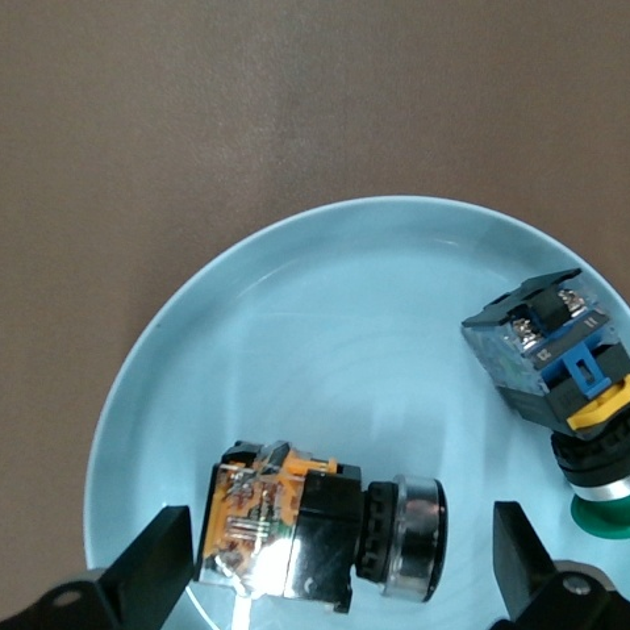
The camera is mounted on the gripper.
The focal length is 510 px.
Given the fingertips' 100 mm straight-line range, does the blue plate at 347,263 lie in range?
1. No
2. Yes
2.

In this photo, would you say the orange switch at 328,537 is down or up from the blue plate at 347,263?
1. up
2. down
2.

